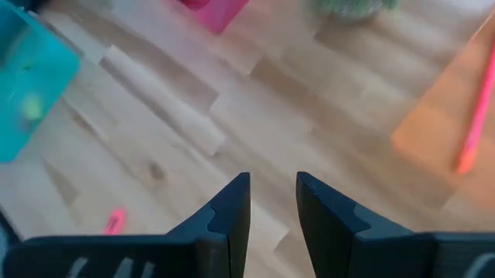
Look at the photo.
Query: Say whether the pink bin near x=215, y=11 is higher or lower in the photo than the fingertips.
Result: The pink bin near x=215, y=11 is higher in the photo.
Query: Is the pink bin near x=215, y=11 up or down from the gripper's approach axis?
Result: Shift up.
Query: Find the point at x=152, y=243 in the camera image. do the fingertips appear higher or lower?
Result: In the camera image, the fingertips appear higher than the point at x=152, y=243.
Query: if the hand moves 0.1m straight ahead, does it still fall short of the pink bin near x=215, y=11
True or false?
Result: true
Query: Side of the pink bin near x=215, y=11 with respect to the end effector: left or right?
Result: Easy: left.
